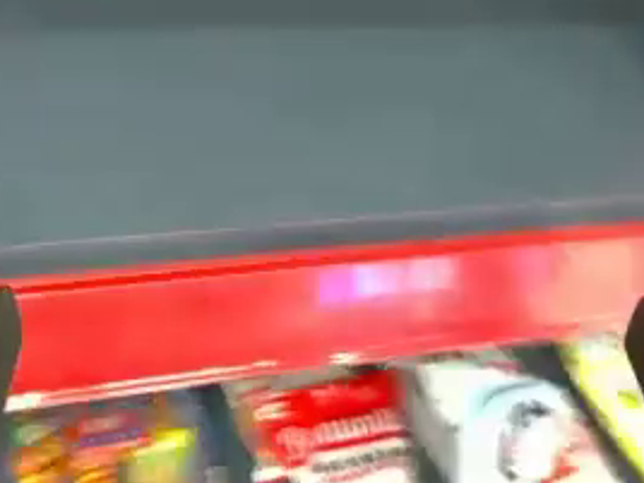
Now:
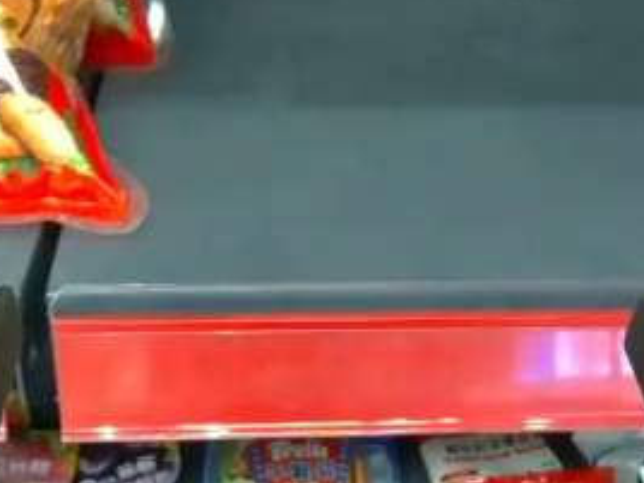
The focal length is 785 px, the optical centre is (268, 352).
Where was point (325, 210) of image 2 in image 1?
[71, 153]
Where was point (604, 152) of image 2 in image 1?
[359, 76]
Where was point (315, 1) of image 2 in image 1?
out of view
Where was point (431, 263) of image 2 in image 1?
[188, 207]
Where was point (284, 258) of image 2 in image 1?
[27, 213]
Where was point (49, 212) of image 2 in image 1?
out of view
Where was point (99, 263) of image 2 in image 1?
out of view
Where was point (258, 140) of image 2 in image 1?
out of view
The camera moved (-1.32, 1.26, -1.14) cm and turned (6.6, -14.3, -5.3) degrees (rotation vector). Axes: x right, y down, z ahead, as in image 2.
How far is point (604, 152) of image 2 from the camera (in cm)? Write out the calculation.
Match in image 1: (359, 76)
Lens distortion: small
Corrected for the turn = (359, 76) rotated by (-6.6, 14.3, 5.3) degrees = (584, 179)
Parallax in y = 179 - 152 = 27 px
Pixels from centre = 179 - 352 = -173 px
Depth = (focal length × move down - pixels from centre × move ahead) / parallax = (785 × 1.26 - (-173) × (-1.14)) / 27 = (989.1 - 197.22) / 27 = 791.88 / 27 = 29.3 cm
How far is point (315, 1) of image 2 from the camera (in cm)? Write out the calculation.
Match in image 1: out of view, so can't triangulate
Depth ≈ 37.0 cm
